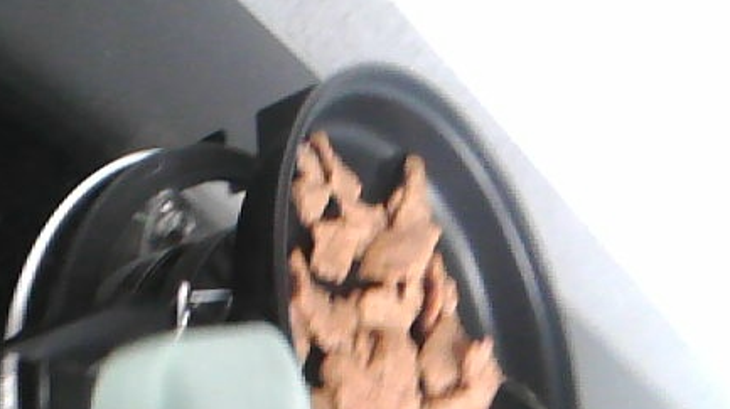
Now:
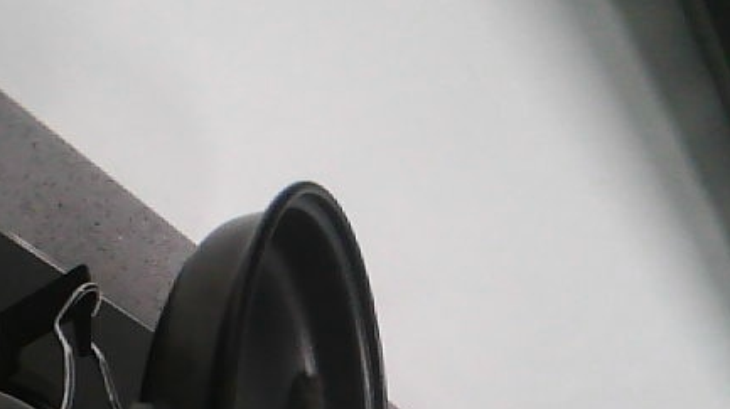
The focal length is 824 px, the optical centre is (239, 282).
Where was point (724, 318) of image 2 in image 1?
out of view
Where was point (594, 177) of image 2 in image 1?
out of view
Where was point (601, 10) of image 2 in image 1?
out of view
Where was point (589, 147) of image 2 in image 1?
out of view
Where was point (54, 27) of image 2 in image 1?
out of view
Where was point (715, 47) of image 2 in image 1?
out of view
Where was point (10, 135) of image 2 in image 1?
out of view
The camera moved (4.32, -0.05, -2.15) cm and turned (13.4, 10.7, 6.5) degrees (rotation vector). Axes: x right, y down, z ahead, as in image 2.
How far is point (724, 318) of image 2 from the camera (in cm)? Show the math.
In image 1: out of view, so can't triangulate
Depth by eye: about 64.9 cm
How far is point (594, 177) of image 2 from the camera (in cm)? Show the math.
In image 1: out of view, so can't triangulate
Depth by eye: about 52.4 cm
